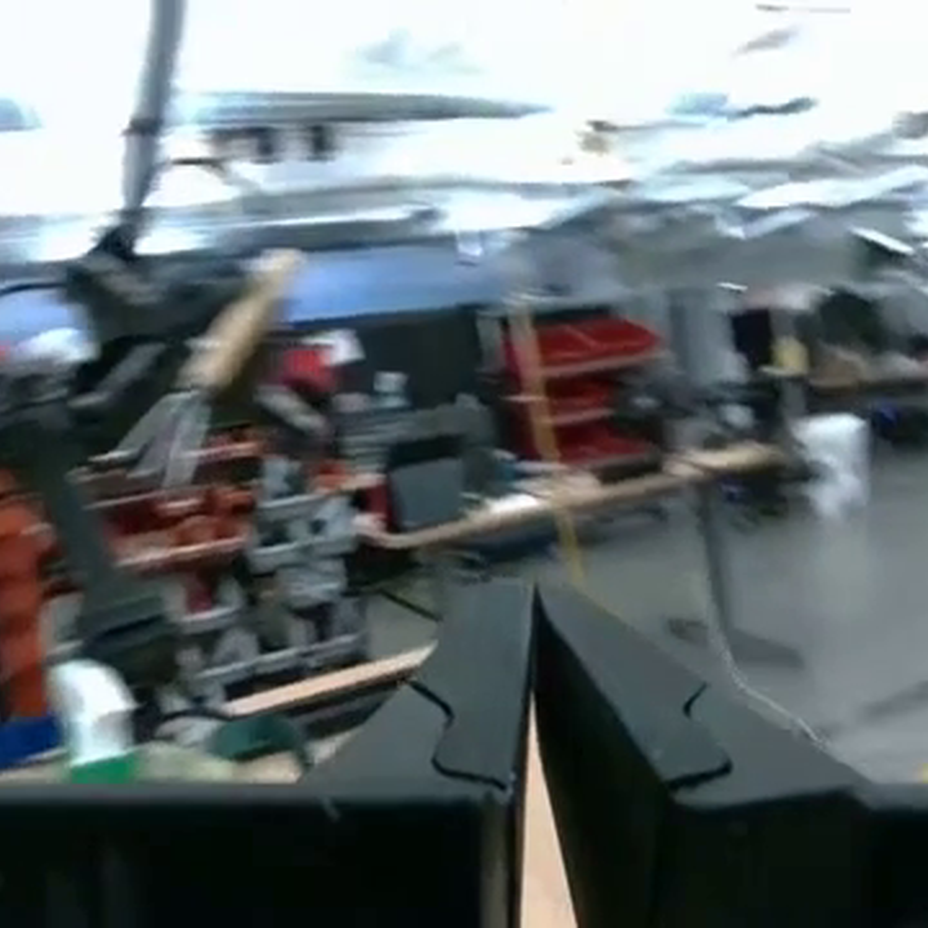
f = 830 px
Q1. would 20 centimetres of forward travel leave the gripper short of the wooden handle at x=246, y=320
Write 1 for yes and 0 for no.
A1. 1

